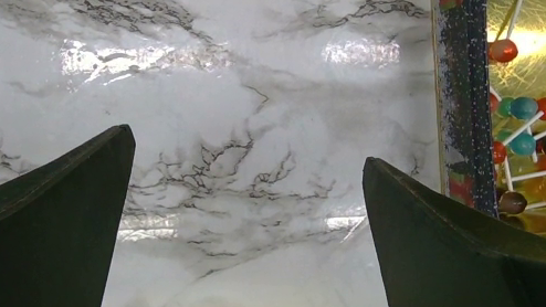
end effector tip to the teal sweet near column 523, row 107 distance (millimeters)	189
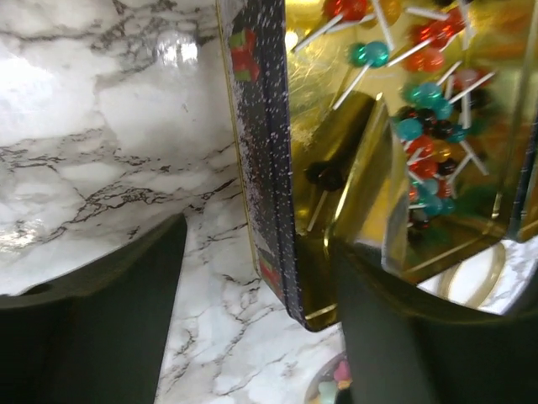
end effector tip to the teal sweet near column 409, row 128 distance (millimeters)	128
